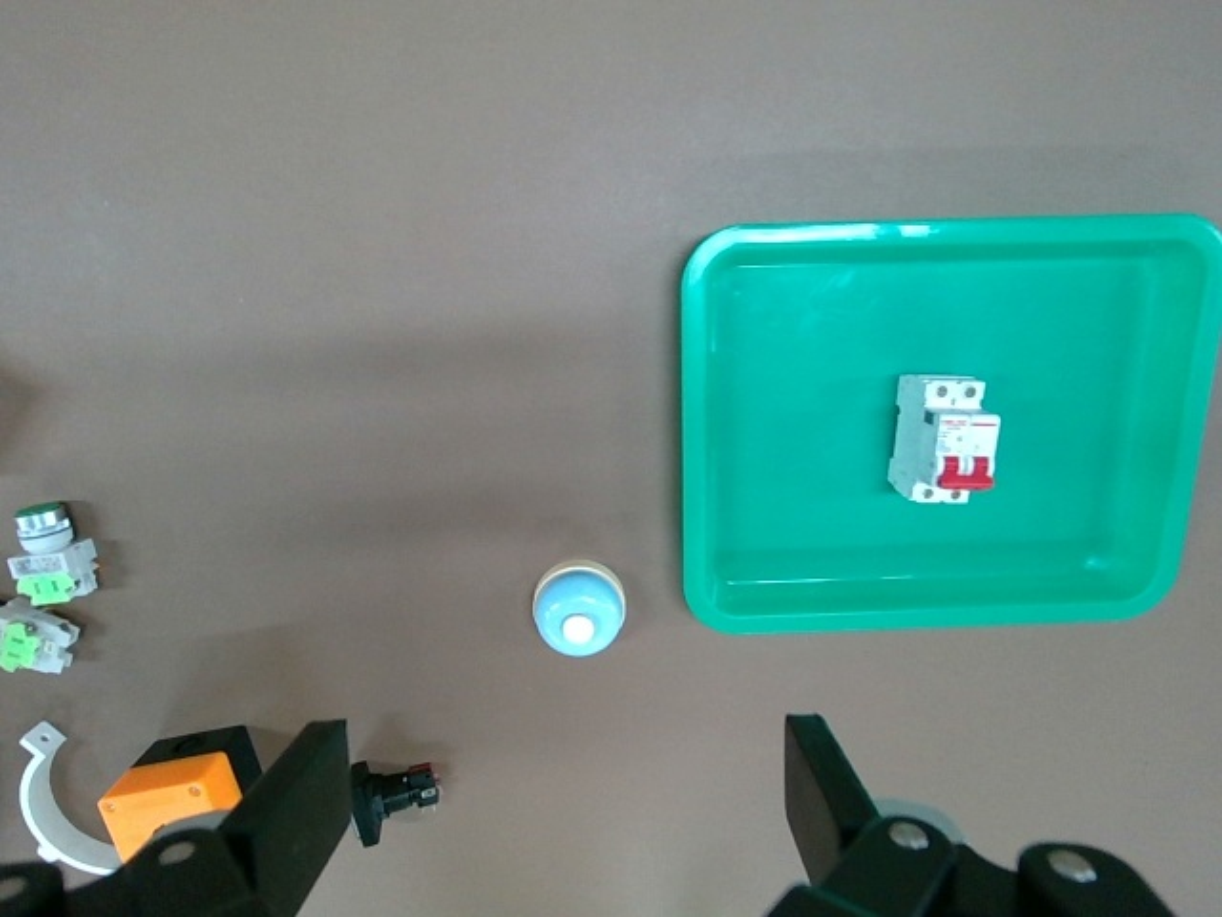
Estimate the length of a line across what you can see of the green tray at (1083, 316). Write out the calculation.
Physical size ≈ 26.3 cm
Opposite edges: (947, 220), (958, 623)
Apparent size = √((958 − 947)² + (623 − 220)²) = 403 px
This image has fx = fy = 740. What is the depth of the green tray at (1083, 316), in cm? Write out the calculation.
Distance from the camera = focal length × physical size / apparent size = 740 × 26.3 / 403 = 48.3 cm
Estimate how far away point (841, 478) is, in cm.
50.0
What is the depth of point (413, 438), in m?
0.490
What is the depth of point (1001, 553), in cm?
51.6
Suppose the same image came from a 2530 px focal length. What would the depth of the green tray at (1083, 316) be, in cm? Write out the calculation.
Distance from the camera = focal length × physical size / apparent size = 2530 × 26.3 / 403 = 165.1 cm
